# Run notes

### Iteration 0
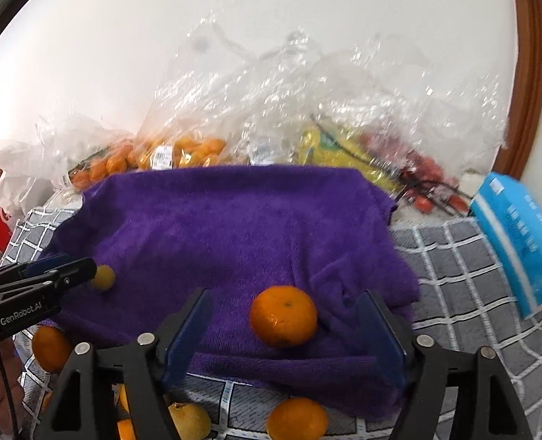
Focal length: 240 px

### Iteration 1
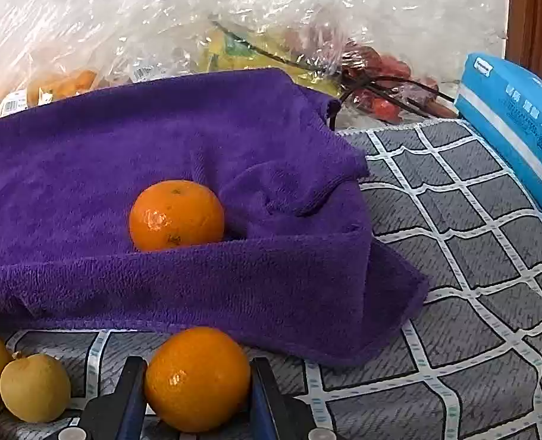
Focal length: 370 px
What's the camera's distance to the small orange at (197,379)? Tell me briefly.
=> Around 9.4 cm.
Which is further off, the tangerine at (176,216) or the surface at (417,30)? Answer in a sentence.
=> That's the surface at (417,30).
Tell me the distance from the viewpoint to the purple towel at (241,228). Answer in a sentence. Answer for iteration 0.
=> The purple towel at (241,228) sits about 23.4 cm away.
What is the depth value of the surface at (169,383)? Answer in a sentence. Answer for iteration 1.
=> It's roughly 9.3 cm from the lens.
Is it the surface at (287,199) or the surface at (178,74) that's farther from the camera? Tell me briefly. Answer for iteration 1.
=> The surface at (178,74).
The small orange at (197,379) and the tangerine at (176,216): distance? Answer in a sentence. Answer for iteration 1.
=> They're about 7.3 cm apart.
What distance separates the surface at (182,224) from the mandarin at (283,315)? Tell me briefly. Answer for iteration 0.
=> About 16.0 cm, straight-line.
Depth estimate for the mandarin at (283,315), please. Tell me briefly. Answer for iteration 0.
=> Depth: 13.2 cm.
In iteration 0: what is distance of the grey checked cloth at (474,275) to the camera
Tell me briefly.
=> Estimated at 16.2 cm.
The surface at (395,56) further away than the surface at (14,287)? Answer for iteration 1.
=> yep
